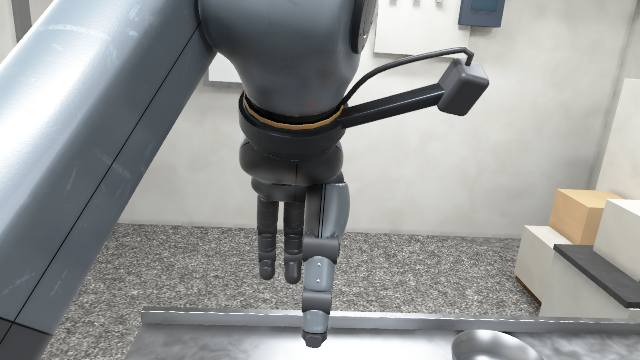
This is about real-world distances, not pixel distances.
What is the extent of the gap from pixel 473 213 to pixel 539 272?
3.913 ft

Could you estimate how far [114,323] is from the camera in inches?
102.85

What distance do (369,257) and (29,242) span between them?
11.749ft

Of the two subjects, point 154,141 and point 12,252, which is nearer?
point 12,252

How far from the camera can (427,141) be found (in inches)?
152.77

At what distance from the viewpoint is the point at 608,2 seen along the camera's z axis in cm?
361.0

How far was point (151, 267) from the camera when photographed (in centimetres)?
325.4

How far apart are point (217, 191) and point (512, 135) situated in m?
2.634

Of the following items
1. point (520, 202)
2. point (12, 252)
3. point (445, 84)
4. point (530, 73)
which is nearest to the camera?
point (12, 252)

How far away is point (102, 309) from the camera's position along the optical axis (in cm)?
273.4

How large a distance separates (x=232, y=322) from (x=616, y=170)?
297.5cm

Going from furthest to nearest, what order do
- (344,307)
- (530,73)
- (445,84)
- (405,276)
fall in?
1. (530,73)
2. (405,276)
3. (344,307)
4. (445,84)

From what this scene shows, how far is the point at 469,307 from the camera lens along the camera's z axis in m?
3.024

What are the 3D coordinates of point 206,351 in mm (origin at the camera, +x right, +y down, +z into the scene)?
(-295, 445, 1156)

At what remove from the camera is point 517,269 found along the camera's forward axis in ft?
10.628

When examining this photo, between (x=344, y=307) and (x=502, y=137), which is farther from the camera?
(x=502, y=137)

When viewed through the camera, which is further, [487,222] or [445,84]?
[487,222]

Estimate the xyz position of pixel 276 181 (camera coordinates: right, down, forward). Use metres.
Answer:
(-0.028, 0.001, 0.290)

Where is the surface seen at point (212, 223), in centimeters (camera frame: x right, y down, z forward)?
(-96.6, 39.1, 400.3)

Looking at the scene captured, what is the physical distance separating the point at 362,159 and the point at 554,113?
5.611 feet

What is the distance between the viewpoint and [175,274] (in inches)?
125.31

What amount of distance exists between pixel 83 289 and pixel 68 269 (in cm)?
319.9

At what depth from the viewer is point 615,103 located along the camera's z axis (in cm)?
380.8
